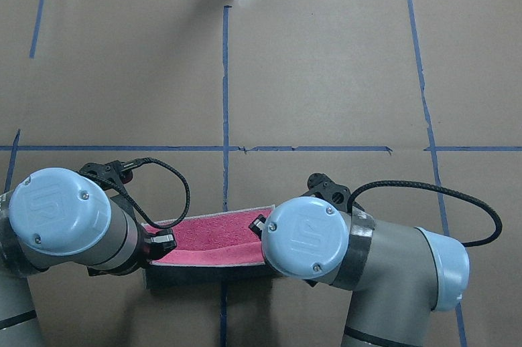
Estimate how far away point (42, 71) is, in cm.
95.3
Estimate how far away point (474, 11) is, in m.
1.023
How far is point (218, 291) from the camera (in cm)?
79.8
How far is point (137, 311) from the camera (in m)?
0.788
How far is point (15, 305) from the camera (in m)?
0.435
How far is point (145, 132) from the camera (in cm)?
90.5
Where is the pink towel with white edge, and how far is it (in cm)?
(226, 238), 82.7 cm
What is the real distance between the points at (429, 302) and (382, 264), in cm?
5.7
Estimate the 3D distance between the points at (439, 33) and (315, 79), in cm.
29.2
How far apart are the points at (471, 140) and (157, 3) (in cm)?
71.2
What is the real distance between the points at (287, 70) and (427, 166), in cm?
33.7
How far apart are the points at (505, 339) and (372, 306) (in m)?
0.483
